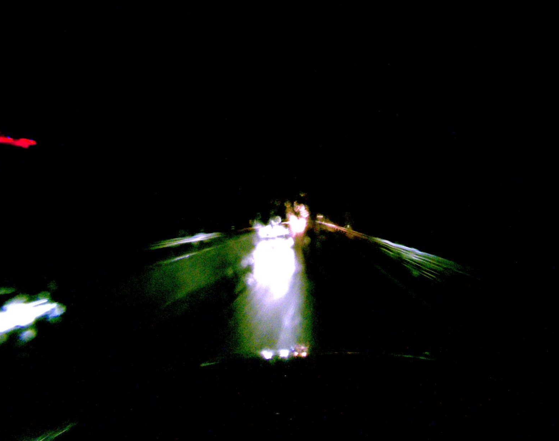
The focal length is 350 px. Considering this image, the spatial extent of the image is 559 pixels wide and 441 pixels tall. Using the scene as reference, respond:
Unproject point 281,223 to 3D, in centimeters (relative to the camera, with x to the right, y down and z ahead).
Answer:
(23, 19, 2681)

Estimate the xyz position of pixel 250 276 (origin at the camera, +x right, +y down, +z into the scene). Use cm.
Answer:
(-76, 150, 962)

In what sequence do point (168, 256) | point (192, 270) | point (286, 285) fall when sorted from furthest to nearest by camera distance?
point (286, 285), point (192, 270), point (168, 256)

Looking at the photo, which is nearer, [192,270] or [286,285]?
[192,270]

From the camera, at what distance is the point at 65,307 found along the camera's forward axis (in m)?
3.90

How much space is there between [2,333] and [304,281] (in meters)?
5.87

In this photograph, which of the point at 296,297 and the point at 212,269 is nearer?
the point at 296,297

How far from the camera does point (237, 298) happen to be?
6908 millimetres

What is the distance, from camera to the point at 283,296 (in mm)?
7064

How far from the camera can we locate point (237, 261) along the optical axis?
13104mm

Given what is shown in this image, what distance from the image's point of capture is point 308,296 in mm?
6905

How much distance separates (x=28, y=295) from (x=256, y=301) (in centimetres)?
361

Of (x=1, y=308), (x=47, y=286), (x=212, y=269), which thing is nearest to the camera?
(x=1, y=308)

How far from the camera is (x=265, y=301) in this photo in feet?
22.1

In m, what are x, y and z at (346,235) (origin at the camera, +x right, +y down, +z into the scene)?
(5.20, 1.12, 26.39)

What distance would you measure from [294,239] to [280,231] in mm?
1351

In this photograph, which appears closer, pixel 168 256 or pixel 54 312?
pixel 54 312

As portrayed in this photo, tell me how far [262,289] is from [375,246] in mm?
8365

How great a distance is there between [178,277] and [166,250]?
0.57 metres

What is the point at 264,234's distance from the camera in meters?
26.8

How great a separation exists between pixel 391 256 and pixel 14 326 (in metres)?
10.4

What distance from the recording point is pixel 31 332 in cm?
372

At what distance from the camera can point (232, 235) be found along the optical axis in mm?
26647
